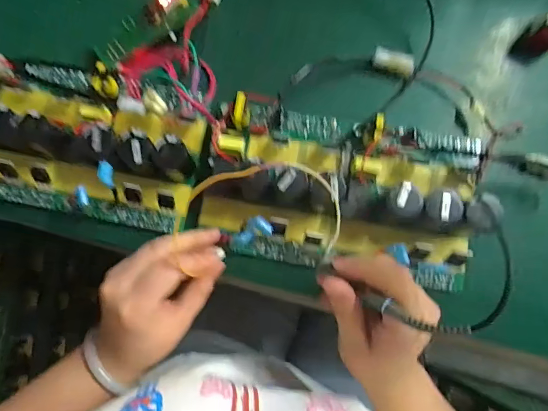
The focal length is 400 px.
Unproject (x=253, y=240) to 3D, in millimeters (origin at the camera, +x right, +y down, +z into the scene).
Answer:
(-20, 33, 369)

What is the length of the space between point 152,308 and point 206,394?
0.231ft

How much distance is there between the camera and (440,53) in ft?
1.390

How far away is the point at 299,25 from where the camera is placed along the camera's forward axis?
40.5 centimetres

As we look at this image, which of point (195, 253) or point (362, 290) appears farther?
point (195, 253)

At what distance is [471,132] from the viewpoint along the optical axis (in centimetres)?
38.2

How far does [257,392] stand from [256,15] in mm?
349

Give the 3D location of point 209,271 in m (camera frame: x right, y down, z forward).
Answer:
(-0.051, 0.052, 0.308)

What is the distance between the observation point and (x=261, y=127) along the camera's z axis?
38.2 centimetres

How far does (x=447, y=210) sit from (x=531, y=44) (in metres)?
0.188

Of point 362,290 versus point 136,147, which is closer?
point 362,290

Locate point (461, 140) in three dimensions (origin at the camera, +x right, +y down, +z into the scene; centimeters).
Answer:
(16.9, -5.9, 38.1)

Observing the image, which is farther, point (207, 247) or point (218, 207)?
point (218, 207)

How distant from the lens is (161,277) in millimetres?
273

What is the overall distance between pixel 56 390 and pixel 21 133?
0.222 m

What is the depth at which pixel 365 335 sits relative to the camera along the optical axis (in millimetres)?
284

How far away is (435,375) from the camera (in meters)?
0.899

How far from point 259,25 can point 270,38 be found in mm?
17

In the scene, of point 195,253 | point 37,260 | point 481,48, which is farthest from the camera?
point 37,260

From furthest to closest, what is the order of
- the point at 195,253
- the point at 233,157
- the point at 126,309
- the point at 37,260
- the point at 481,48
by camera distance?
the point at 37,260 > the point at 481,48 > the point at 233,157 > the point at 195,253 > the point at 126,309

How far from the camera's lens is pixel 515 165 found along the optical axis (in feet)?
1.291

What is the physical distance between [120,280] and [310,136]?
21.6cm

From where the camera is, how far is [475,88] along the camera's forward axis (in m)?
0.408
